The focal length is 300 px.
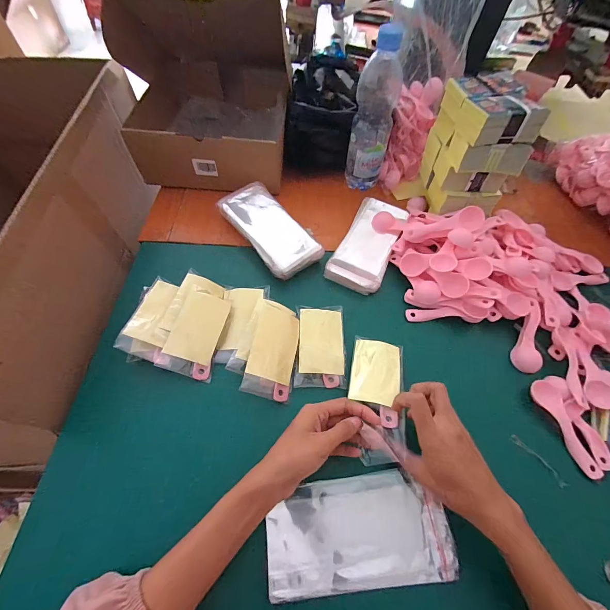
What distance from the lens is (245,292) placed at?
0.437 meters

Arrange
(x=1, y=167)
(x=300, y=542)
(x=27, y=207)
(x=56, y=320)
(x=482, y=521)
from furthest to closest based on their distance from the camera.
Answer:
1. (x=1, y=167)
2. (x=56, y=320)
3. (x=27, y=207)
4. (x=300, y=542)
5. (x=482, y=521)

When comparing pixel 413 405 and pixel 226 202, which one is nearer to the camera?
pixel 413 405

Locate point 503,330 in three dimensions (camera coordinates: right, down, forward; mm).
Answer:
(292, 38, 440)

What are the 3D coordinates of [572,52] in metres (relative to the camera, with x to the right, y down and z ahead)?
(0.642, -0.607, 0.721)

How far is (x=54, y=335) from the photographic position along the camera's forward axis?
0.385 metres

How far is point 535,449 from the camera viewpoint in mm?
362

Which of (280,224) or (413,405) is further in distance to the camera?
(280,224)

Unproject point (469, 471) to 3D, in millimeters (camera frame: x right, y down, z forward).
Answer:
(148, 150, 269)

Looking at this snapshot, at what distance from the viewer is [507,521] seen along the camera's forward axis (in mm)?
259

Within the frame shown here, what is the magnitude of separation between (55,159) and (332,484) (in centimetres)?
51.4

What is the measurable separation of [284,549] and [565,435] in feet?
1.157

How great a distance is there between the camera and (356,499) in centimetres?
32.2

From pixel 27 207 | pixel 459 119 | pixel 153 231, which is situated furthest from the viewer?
pixel 153 231

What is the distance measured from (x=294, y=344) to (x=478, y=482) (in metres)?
0.239

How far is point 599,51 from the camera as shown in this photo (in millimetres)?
689

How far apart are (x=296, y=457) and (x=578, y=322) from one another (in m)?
0.445

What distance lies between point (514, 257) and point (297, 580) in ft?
1.603

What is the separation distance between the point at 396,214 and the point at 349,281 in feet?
0.556

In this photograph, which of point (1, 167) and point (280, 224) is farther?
point (1, 167)

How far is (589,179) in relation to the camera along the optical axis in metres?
0.567

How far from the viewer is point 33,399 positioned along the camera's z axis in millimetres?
360

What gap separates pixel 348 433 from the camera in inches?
12.02
